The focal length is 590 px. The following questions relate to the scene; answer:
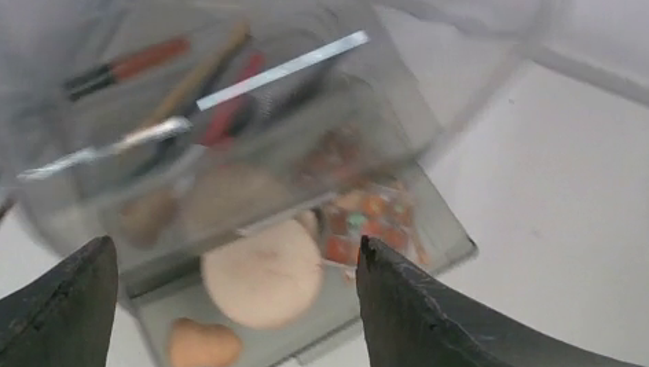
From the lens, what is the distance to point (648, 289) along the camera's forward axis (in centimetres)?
57.6

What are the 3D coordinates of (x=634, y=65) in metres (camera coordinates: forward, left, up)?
(0.636, -0.307, 0.119)

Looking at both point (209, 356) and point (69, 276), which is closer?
point (69, 276)

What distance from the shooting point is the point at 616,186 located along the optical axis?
608 millimetres

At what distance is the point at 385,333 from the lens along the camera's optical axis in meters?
0.12

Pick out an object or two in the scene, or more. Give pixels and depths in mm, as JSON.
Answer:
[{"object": "sponge", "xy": [204, 342], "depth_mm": 407}, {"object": "disc", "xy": [260, 274], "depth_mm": 439}, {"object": "red pencil", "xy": [132, 66], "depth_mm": 440}]

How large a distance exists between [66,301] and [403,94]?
40.7cm

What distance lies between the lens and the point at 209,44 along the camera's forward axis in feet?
1.50

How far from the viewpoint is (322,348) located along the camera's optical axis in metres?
0.51

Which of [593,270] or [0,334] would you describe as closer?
[0,334]

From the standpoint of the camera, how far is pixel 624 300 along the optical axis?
56.9 centimetres

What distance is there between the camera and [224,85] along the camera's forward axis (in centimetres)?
44.2

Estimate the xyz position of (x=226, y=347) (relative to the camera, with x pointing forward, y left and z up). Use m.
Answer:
(0.412, 0.070, -0.115)

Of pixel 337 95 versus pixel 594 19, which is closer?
pixel 337 95

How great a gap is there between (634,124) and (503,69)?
13.9cm

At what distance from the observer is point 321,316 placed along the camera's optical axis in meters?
0.44

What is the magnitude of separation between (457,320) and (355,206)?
14.64 inches

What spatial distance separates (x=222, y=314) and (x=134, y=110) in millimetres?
165
